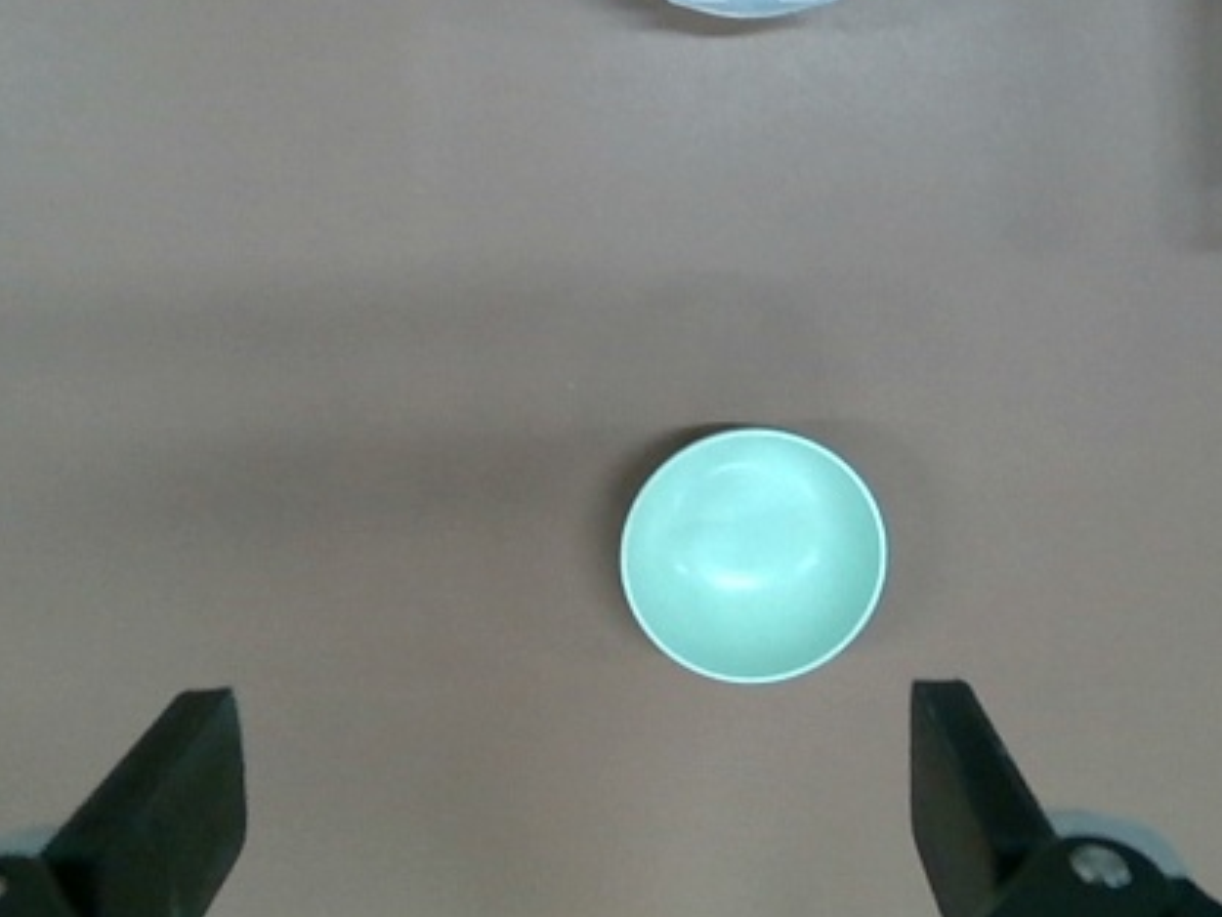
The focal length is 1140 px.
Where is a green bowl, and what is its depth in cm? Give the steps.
Pixel: (751, 552)
Edges: (622, 555), (886, 555)
Size in pixels = 886 − 622 = 264 px
Real size ≈ 13.7 cm
Depth = focal length × real size / size in pixels = 1140 × 13.7 / 264 = 59.2 cm
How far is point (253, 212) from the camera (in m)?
0.60
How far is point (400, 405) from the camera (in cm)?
61.0
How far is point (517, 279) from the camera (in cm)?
60.2
